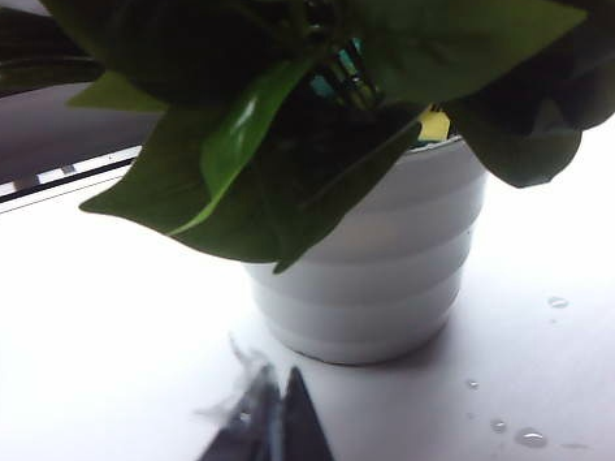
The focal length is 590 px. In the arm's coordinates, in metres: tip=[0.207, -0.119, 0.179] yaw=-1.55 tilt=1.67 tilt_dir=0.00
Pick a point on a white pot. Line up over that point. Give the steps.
White pot: at (376, 245)
Spot straight below the gripper: below the image
Gap right in the image ≈ 0.021 m
Gap up in the image ≈ 0.150 m
Image right, in the arm's axes = (cos(yaw), sin(yaw)) = (cos(-1.55), sin(-1.55)) = (0.021, -1.000)
Image up, in the arm's axes = (-sin(yaw), cos(yaw)) = (1.000, 0.021)
Move = gap right × image right + gap up × image up = 0.021 × (0.021, -1.000) + 0.150 × (1.000, 0.021) = (0.150, -0.018) m
New position = tip + move = (0.207, -0.119) + (0.150, -0.018) = (0.357, -0.137) m
Distance to move = √(0.150² + (-0.018)²) = 0.151 m
Lined up before the move (within 0.02 m)? 0.151 ≥ 0.02, so no
